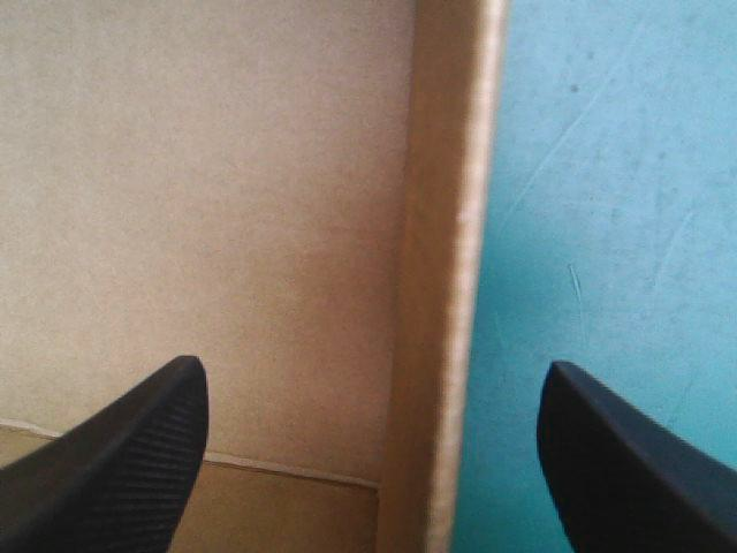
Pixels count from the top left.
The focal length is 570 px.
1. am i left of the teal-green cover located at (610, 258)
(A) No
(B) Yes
(B) Yes
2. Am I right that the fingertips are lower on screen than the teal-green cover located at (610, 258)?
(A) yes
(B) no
(A) yes
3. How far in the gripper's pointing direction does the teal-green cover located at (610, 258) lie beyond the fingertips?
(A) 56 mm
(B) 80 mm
(A) 56 mm
